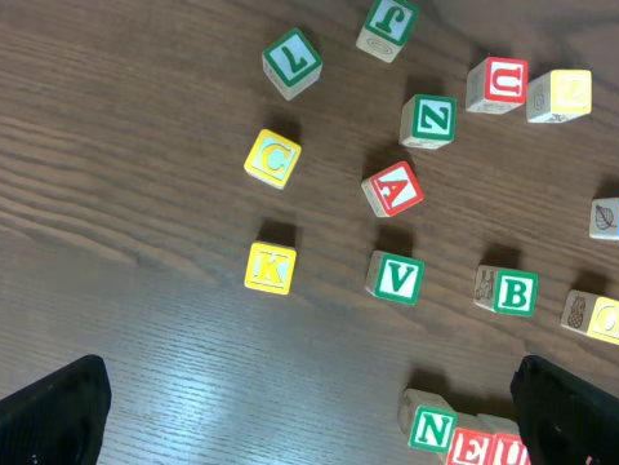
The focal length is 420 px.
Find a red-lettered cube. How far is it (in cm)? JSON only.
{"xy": [498, 78], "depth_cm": 28.5}
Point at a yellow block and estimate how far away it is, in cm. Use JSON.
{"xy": [274, 154], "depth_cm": 27.6}
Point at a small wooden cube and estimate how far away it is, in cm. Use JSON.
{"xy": [292, 60], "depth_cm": 27.5}
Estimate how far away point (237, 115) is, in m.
0.304
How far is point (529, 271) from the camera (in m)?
0.291
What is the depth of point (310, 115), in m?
0.307
